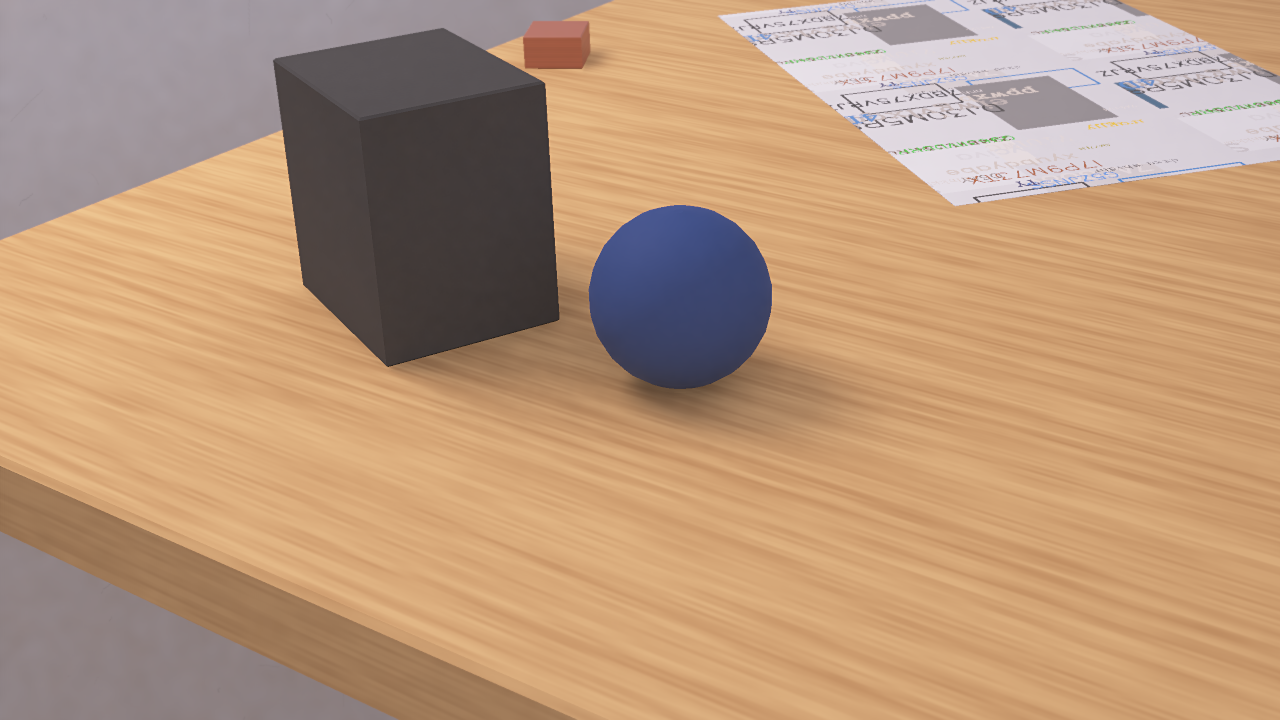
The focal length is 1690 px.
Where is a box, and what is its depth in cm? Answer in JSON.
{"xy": [420, 191], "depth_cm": 53.3}
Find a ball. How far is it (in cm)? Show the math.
Location: (680, 296)
Endpoints: (680, 205), (680, 388)
Size in the image = 388 − 205 = 183 px
Actual size ≈ 5.5 cm
Depth = focal length × actual size / size in the image = 1690 × 5.5 / 183 = 50.8 cm
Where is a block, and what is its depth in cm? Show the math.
Location: (556, 45)
Endpoints: (523, 44), (589, 44)
Size in the image = 589 − 523 = 66 px
Actual size ≈ 3.3 cm
Depth = focal length × actual size / size in the image = 1690 × 3.3 / 66 = 84.5 cm
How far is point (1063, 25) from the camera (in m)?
0.88
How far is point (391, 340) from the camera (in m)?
0.55
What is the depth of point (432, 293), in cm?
54.9
